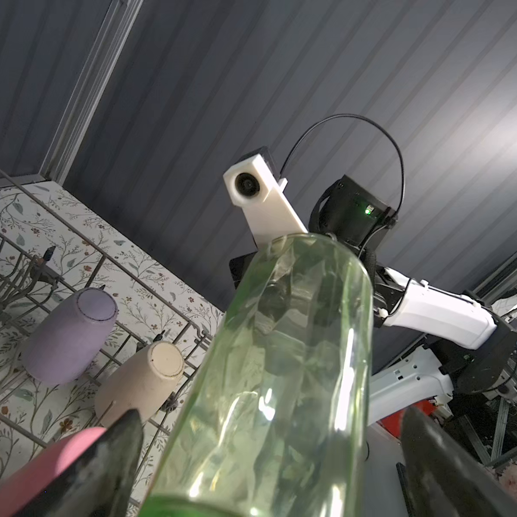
<question>Horizontally in the photo, is the path from the lavender tumbler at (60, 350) to the beige cup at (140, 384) to the right or to the left?</question>
<answer>Right.</answer>
<question>Looking at the gripper camera image, is the lavender tumbler narrower than 4 inches?</question>
<answer>Yes.</answer>
